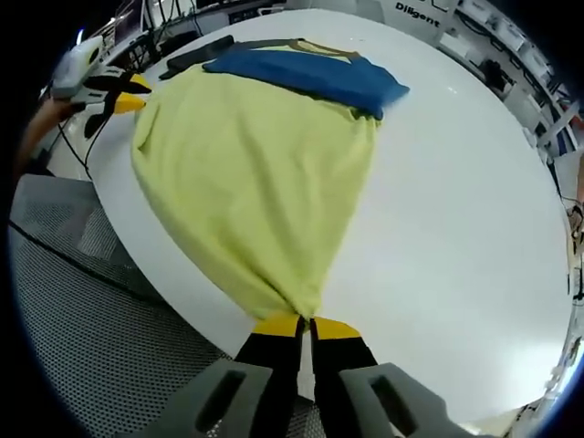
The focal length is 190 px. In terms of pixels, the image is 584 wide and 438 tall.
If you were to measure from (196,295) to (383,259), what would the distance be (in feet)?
0.467

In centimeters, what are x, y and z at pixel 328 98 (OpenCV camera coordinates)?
(2.9, -14.6, 17.8)

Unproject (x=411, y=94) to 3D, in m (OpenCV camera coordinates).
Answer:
(0.166, -0.206, 0.207)

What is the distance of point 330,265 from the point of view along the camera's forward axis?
13.1 cm

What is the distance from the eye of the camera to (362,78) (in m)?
0.195

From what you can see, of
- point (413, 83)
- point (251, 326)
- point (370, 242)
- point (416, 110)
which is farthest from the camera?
point (413, 83)

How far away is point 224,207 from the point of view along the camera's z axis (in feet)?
0.456

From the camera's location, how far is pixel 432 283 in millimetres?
130

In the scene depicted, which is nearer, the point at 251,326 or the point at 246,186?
the point at 251,326

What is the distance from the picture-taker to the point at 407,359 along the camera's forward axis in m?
0.111

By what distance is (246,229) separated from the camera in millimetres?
134

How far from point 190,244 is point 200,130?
0.123 meters

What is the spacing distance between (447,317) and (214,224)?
0.694 ft

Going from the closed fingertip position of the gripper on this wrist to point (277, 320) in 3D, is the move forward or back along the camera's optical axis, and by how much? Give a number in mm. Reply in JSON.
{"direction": "back", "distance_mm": 32}

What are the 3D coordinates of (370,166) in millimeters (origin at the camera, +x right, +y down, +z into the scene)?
(60, -55, 157)

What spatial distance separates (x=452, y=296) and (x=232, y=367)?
6.93 inches

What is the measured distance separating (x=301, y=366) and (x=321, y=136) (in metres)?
0.191

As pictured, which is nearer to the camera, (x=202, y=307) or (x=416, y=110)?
(x=202, y=307)

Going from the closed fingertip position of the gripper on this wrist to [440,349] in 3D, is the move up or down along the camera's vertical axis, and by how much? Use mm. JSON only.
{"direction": "down", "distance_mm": 51}

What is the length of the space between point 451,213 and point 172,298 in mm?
262

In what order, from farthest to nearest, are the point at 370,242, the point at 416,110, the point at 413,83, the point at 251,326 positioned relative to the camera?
the point at 413,83 → the point at 416,110 → the point at 370,242 → the point at 251,326

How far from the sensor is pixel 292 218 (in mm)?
138

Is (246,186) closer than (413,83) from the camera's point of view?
Yes

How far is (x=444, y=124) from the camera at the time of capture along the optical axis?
0.193m

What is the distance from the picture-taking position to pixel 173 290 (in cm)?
12.0

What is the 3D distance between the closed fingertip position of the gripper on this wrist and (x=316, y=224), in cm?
5.9

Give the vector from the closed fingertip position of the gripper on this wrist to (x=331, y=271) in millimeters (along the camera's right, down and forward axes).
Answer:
(9, -26, 2)
